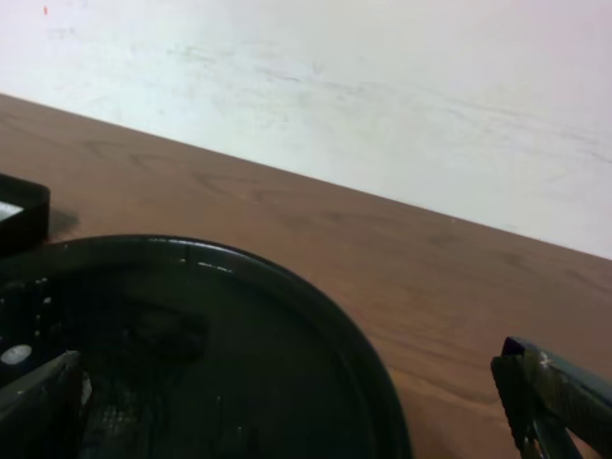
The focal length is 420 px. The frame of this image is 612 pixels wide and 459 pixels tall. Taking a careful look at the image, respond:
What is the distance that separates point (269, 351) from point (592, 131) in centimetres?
46.9

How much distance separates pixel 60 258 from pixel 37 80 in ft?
1.805

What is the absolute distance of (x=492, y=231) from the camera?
58.1 cm

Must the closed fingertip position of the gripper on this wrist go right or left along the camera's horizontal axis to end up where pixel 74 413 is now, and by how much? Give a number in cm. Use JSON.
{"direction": "left", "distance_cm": 4.5}

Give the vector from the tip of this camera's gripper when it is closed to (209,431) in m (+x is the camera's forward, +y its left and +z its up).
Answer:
(0.157, 0.054, -0.091)

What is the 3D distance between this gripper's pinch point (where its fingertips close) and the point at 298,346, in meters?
0.238

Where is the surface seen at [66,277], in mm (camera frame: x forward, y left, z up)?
(342, 205, -41)

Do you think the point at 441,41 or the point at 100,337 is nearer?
the point at 100,337

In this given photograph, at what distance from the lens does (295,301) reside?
36.1 cm

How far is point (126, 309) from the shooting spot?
326mm

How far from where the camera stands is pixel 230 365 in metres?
0.299

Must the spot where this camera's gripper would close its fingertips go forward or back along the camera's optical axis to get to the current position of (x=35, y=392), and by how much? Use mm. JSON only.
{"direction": "back", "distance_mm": 21}

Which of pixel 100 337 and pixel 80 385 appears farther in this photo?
pixel 100 337

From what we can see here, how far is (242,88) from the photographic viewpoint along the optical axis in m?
0.616

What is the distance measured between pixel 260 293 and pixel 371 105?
0.333 m

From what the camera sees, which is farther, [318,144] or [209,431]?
[318,144]

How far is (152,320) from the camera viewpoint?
0.321 m

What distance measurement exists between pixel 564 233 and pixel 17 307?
0.627 metres

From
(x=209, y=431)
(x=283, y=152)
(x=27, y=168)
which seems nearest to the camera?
(x=209, y=431)

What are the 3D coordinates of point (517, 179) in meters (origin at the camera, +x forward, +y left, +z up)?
(0.557, -0.276, 0.066)

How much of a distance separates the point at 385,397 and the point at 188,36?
567 millimetres

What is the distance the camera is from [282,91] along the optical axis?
1.972 feet

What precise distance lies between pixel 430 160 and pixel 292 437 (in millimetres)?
431

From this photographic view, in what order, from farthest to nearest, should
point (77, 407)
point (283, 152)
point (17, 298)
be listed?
point (283, 152) > point (17, 298) > point (77, 407)

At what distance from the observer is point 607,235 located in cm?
55.4

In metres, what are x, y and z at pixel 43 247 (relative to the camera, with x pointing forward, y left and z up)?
(0.351, 0.232, -0.016)

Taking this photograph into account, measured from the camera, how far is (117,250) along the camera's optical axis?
0.372 metres
